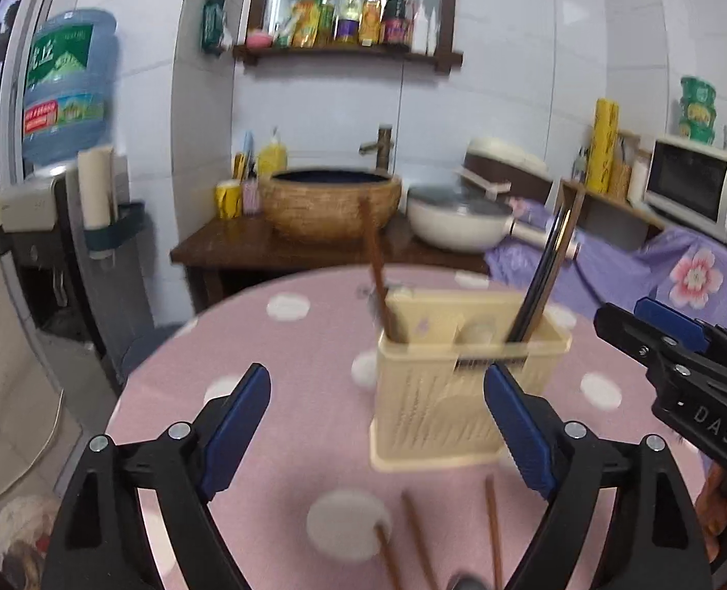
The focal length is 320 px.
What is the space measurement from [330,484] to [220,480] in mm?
216

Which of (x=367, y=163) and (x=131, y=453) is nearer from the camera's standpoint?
(x=131, y=453)

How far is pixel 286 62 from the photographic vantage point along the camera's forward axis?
834 mm

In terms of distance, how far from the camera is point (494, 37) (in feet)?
2.540

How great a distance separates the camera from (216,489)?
0.066 meters

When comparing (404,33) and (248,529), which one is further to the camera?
(404,33)

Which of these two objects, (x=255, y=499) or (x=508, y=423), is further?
(x=255, y=499)

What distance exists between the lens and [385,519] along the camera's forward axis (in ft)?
0.718

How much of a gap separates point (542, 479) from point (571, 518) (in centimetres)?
2.0

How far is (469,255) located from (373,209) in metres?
0.263

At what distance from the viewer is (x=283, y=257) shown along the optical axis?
68.1 centimetres

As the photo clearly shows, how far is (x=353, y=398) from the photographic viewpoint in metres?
0.345

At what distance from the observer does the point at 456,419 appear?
22.5 cm

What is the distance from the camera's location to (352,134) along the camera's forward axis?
3.197 feet

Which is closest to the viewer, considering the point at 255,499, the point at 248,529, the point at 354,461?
the point at 248,529

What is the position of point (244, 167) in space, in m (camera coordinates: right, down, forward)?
(-0.404, -0.421, 0.947)

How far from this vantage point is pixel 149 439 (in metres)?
0.254

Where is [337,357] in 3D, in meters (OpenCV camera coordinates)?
(-0.034, 0.081, 0.406)

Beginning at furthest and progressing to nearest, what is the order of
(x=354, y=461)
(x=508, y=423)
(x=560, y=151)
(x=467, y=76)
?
(x=560, y=151) → (x=467, y=76) → (x=354, y=461) → (x=508, y=423)

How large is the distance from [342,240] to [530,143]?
84.2 cm

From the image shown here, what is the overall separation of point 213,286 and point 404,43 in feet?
2.924

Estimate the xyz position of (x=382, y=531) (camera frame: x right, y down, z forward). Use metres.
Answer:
(0.014, 0.197, 0.209)

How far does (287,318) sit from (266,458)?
24.2cm
